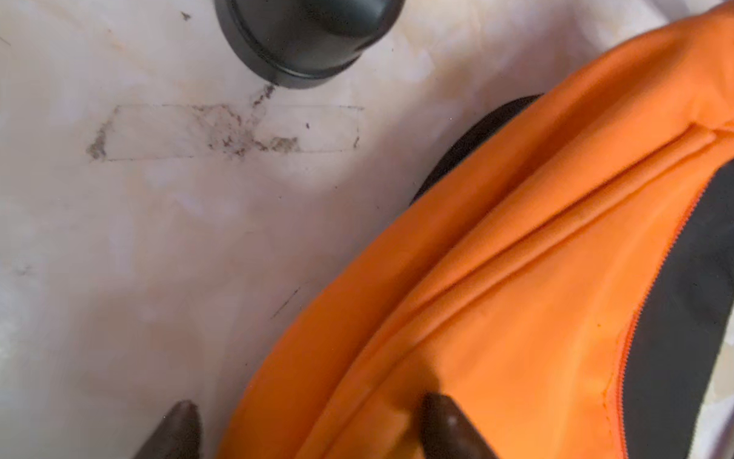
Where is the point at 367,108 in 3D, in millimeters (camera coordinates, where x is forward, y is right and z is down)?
(114, 0, -32)

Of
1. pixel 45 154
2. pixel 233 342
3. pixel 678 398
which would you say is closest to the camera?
pixel 45 154

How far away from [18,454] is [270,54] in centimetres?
9.7

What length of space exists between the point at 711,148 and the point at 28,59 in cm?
16.4

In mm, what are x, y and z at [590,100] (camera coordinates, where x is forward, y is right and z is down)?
(113, 56, -32)

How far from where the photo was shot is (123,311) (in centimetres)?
8.7

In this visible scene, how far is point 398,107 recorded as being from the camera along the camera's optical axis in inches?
4.69

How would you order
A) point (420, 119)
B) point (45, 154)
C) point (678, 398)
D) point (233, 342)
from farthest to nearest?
point (678, 398) > point (420, 119) > point (233, 342) > point (45, 154)

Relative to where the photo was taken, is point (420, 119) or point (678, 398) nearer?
point (420, 119)

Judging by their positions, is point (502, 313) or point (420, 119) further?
point (420, 119)

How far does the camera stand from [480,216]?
0.341 ft

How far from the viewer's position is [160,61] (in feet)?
0.279

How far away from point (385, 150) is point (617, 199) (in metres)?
0.058

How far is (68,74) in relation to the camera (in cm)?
7.6

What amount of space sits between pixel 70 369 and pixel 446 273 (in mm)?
85

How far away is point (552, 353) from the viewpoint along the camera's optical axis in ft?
0.380

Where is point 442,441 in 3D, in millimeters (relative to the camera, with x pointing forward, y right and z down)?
(88, 14, 39)

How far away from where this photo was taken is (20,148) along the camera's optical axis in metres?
0.073

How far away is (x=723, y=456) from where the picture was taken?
22.8 cm

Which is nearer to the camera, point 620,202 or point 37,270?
point 37,270

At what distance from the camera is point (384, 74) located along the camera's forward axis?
11.5 centimetres

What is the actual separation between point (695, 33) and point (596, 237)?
0.188 ft

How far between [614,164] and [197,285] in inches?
4.13
